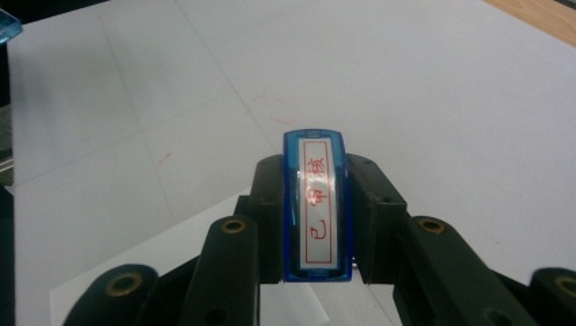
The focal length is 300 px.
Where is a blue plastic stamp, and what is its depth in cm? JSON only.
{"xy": [317, 200], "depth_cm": 8.4}
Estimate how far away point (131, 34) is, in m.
0.34
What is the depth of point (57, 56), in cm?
33.0
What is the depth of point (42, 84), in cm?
30.5
